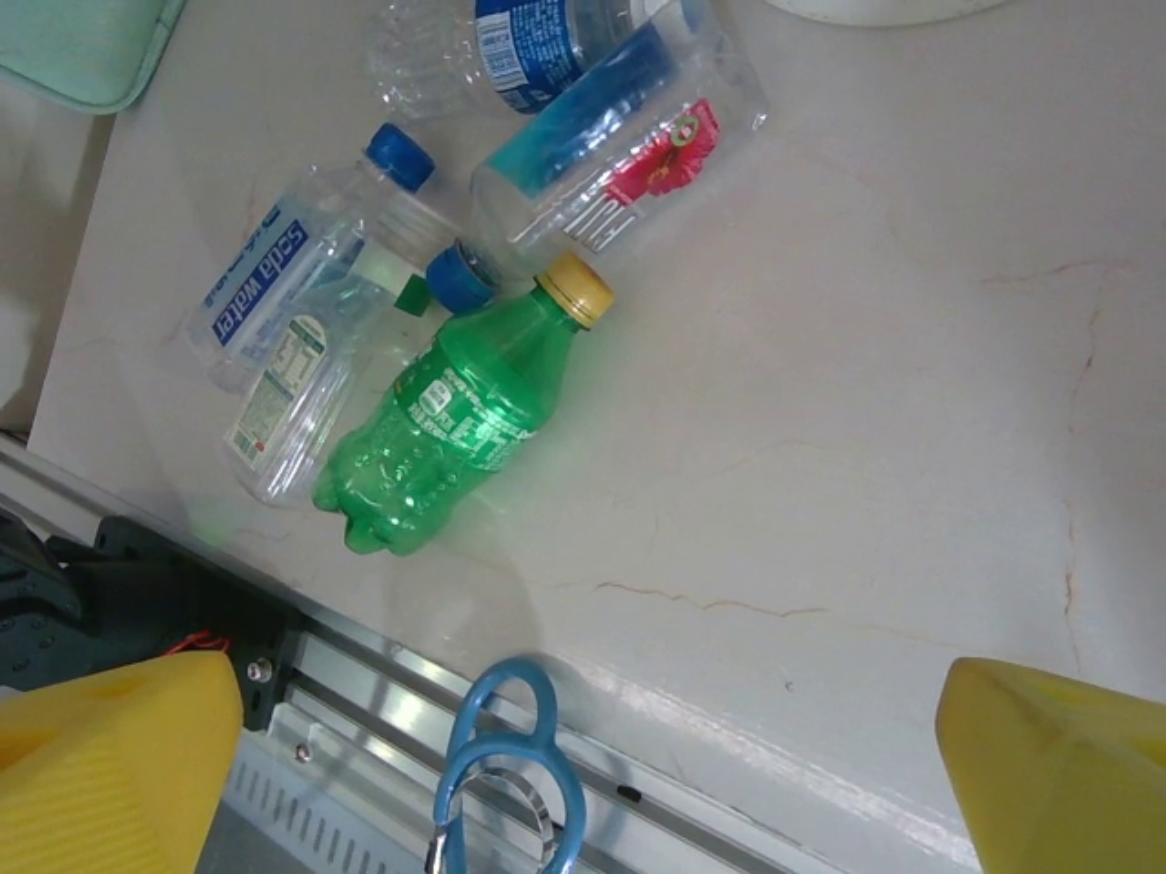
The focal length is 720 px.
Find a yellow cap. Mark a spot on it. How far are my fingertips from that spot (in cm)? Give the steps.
Where the fingertips would meet: at (589, 692), depth ≈ 9.4 cm
Yellow cap: at (576, 290), depth ≈ 28.7 cm
Forward = object depth − fingertip depth = 28.7 − 9.4 = 19.3 cm
Right of the fingertips ≈ -0.3 cm
Down from the fingertips ≈ -9.2 cm
Distance = √(forward² + right² + down²) = √(19.3² + (-0.3)² + (-9.2)²) = 21.4 cm
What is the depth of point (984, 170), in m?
0.26
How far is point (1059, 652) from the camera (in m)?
0.23
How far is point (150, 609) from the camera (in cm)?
38.7
